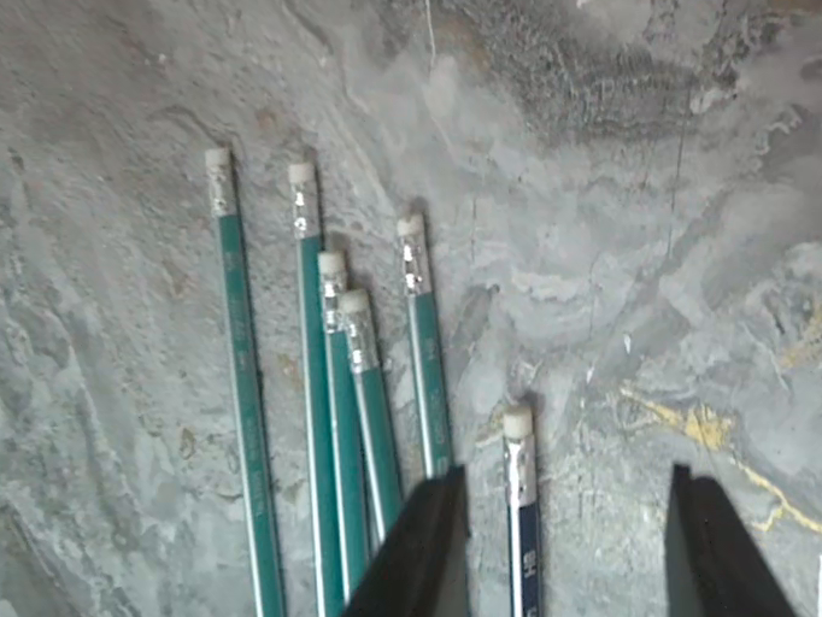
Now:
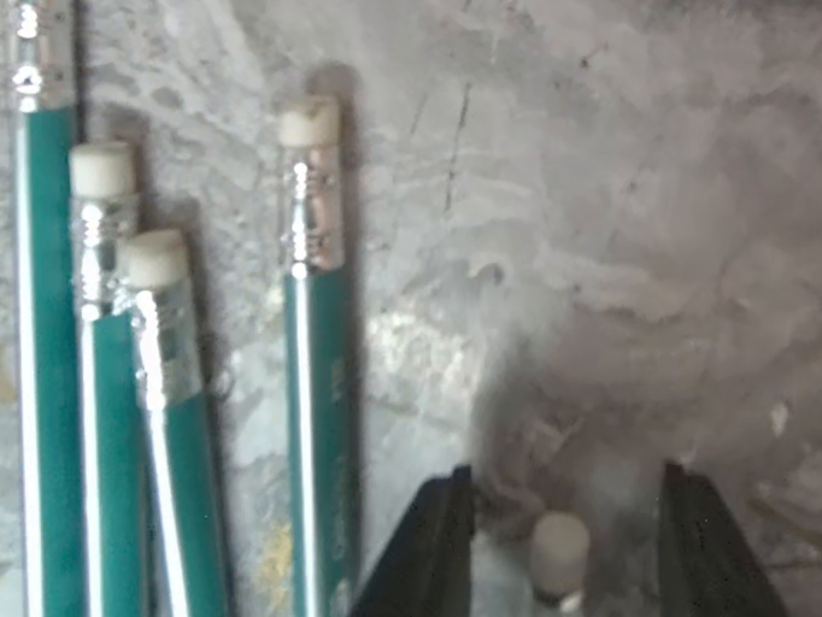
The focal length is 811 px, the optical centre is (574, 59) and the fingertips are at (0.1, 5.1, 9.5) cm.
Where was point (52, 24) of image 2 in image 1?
[309, 198]
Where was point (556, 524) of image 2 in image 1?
[537, 417]
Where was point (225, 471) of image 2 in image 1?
[392, 412]
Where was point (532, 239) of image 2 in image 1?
[509, 268]
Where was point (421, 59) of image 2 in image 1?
[454, 189]
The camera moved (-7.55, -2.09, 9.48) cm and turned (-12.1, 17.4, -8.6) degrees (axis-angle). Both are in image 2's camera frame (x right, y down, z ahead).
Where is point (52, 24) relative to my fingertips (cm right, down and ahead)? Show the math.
In image 1: (309, 198)
Lens distortion: small
Without the rotation = (309, 198) rotated by (12.1, -17.4, 8.6) degrees = (-8, -35)
Shift in x = -8 - 52 = -60 px
Pixels from centre = -8 - 574 = -582 px
Depth = (focal length * move right - pixels from centre * move ahead) / shift = (811 * (-7.55) - (-582) * 9.48) / (-60) = (-6123.05 - (-5517.36)) / (-60) = -605.69 / (-60) = 10.1 cm
Right of the camera = (x - centre x) * depth / focal length = (52 - 574) * 10.1 / 811 = -6.5 cm
Down from the camera = (y - centre y) * depth / focal length = (24 - 59) * 10.1 / 811 = -0.4 cm
Offset = (right, down, depth) - fingertips = (-6.5, -0.4, 10.1) - (0.1, 5.1, 9.5) = (-6.6, -5.5, 0.6) cm
Between the fingers? no
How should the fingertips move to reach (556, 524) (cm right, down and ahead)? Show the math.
In image 1: (537, 417)
Lens distortion: small
Without the rotation = (537, 417) rotated by (12.1, -17.4, 8.6) degrees = (248, 216)
Shift in x = 248 - 556 = -308 px
Pixels from centre = 248 - 574 = -326 px
Depth = (focal length * move right - pixels from centre * move ahead) / shift = (811 * (-7.55) - (-326) * 9.48) / (-308) = (-6123.05 - (-3090.48)) / (-308) = -3032.57 / (-308) = 9.8 cm
Right of the camera: about -0.2 cm
Down from the camera: about 5.3 cm
Offset = (right, down, depth) - fingertips = (-0.2, 5.3, 9.8) - (0.1, 5.1, 9.5) = (-0.3, 0.2, 0.3) cm
Between the fingers? yes
